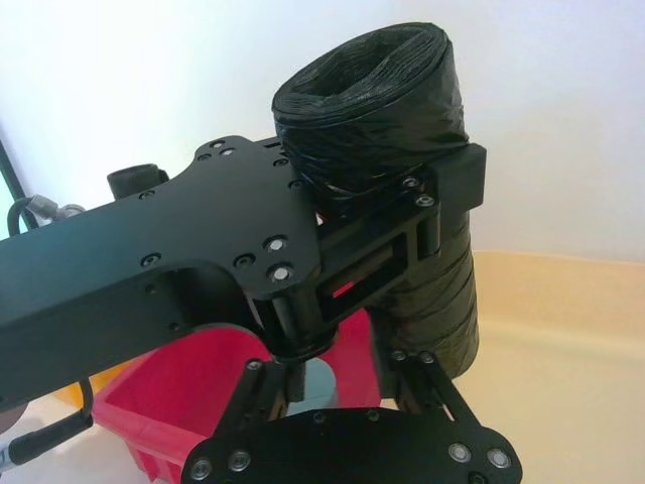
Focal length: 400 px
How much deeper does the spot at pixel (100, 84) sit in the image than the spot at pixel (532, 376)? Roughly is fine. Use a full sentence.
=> In this image, the spot at pixel (100, 84) is behind the spot at pixel (532, 376) by roughly 0.24 m.
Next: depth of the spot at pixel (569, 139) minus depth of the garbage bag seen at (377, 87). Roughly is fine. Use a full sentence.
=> The spot at pixel (569, 139) sits deeper in the scene than the garbage bag seen at (377, 87), by 0.26 m.
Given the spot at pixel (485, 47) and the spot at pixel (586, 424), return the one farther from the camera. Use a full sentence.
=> In this photo, of the spot at pixel (485, 47) and the spot at pixel (586, 424), the more distant one is the spot at pixel (485, 47).
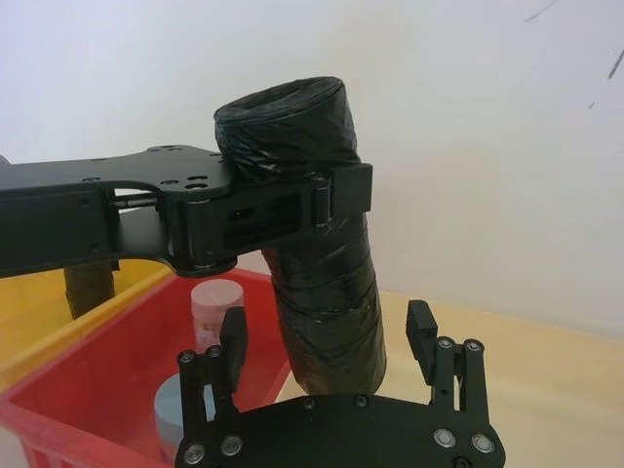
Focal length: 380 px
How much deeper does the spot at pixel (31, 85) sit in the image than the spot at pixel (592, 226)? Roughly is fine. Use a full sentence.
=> In this image, the spot at pixel (31, 85) is behind the spot at pixel (592, 226) by roughly 0.20 m.
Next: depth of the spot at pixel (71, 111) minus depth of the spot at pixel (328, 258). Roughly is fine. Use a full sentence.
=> The spot at pixel (71, 111) sits deeper in the scene than the spot at pixel (328, 258), by 0.43 m.
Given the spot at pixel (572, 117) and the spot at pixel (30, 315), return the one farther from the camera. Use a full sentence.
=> In this photo, of the spot at pixel (572, 117) and the spot at pixel (30, 315), the more distant one is the spot at pixel (30, 315).
